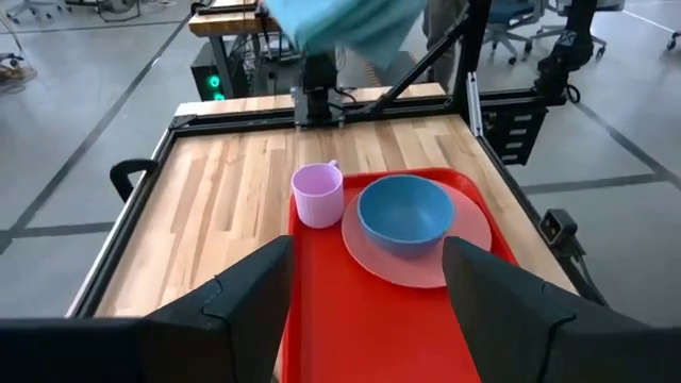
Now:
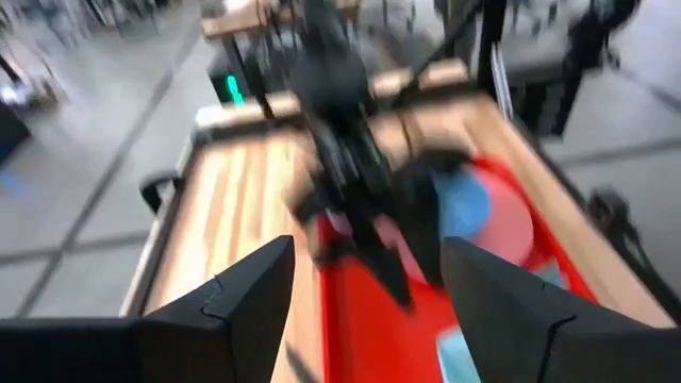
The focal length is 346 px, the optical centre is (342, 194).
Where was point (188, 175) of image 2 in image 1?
[163, 163]
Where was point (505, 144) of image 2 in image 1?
[473, 163]
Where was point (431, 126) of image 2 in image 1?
[406, 139]
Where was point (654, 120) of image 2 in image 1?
[609, 159]
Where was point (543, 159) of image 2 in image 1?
[505, 179]
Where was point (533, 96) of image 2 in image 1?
[502, 125]
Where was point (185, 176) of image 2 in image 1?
[161, 164]
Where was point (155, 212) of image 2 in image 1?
[125, 196]
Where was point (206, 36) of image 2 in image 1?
[192, 31]
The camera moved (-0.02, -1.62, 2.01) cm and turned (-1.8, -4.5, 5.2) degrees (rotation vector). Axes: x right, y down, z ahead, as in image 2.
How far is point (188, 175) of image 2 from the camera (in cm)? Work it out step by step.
Same point in image 1: (163, 163)
Lens distortion: small
Without the rotation = (163, 163) rotated by (1.8, 4.5, -5.2) degrees = (193, 168)
Disparity in y = 168 - 175 = -7 px, too small to triangulate
Depth by eye ≈ 77.8 cm
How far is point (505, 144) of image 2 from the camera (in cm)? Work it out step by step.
Same point in image 1: (473, 163)
Lens distortion: small
Without the rotation = (473, 163) rotated by (1.8, 4.5, -5.2) degrees = (502, 137)
Disparity in y = 137 - 144 = -7 px, too small to triangulate
Depth by eye ≈ 69.5 cm
